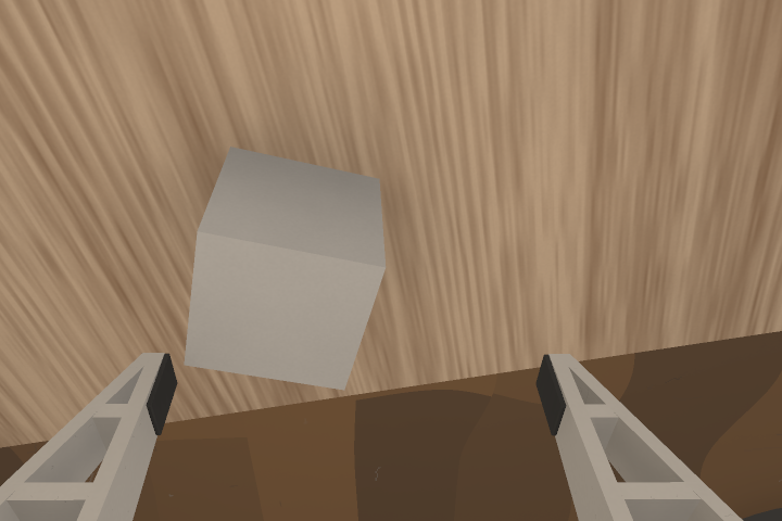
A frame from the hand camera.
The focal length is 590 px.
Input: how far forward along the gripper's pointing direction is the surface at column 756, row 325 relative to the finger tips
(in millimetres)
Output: 41
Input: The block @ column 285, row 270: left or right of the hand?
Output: left
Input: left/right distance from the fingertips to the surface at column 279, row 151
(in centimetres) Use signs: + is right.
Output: -2.0
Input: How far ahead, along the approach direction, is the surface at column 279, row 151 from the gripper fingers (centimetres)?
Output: 4.1
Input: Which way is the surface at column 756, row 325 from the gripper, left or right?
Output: right
